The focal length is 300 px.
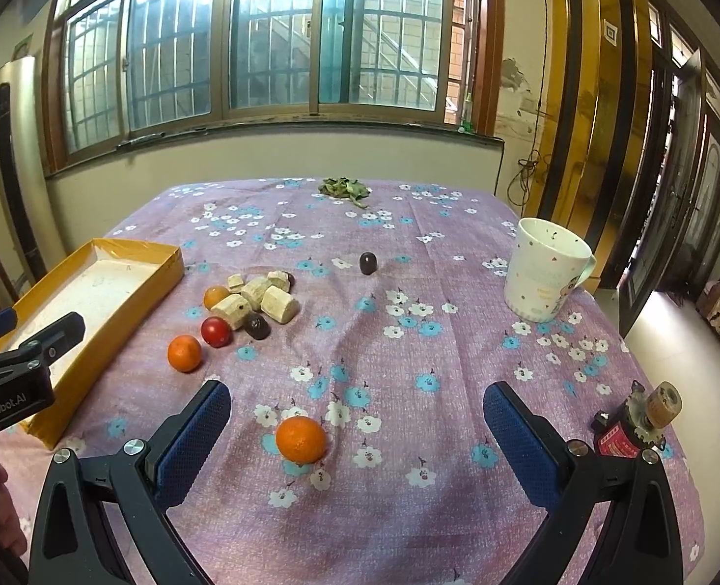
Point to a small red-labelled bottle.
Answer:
(635, 431)

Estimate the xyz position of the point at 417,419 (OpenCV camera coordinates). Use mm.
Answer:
(47, 103, 226)

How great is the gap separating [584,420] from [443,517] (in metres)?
0.171

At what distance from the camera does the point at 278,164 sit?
126.2 centimetres

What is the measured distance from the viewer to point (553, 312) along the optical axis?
31.7cm

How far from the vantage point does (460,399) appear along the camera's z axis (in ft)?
0.794

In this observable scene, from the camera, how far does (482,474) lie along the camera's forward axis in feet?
0.601

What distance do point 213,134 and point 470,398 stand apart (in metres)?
1.455

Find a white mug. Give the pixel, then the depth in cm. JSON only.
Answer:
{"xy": [544, 271], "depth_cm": 28.7}

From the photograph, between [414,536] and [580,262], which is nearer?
[414,536]

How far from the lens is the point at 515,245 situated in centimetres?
32.1

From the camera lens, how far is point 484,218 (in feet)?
1.902

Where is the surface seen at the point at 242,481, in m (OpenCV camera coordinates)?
(-0.082, 0.134, 0.172)

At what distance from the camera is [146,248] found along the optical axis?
0.366 m

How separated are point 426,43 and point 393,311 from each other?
4.909 ft

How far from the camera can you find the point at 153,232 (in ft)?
1.549

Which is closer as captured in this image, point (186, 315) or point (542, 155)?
point (186, 315)

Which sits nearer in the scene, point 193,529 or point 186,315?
point 193,529

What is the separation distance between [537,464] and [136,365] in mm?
330

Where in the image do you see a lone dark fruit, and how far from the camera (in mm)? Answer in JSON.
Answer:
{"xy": [368, 264], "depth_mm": 380}
